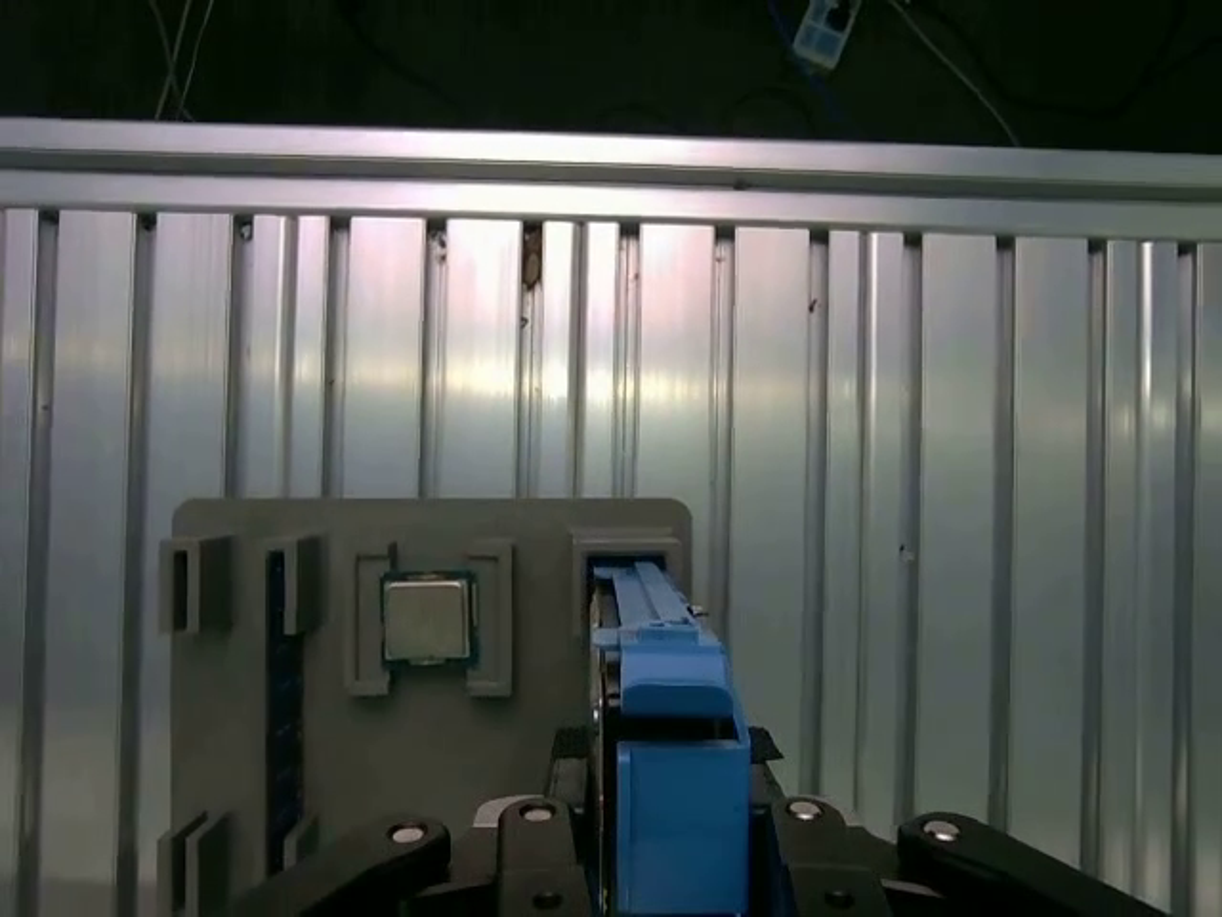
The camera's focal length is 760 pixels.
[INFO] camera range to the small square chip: 29 cm
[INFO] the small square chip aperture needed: 3 cm
